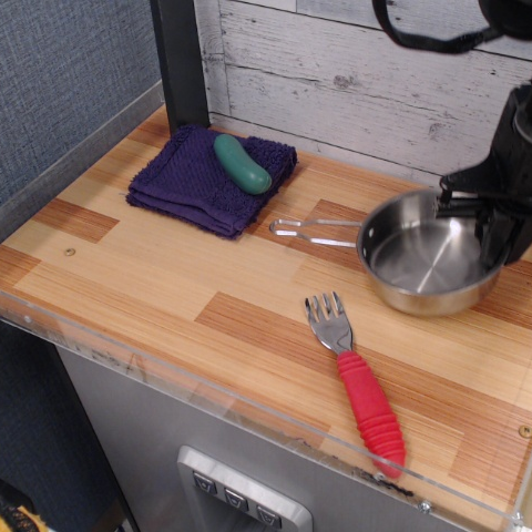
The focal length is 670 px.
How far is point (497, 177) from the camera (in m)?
0.407
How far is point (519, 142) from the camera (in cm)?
38.2
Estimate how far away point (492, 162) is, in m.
0.416
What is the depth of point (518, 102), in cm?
38.4
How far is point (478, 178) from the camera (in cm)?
40.6
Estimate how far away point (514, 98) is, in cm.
39.0
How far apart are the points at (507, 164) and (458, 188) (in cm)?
3.2
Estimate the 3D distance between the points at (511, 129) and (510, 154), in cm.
1.5
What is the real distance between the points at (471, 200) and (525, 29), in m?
0.162
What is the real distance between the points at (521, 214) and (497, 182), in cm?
3.3
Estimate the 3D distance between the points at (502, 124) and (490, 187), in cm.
4.1
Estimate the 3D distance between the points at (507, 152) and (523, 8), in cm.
14.7
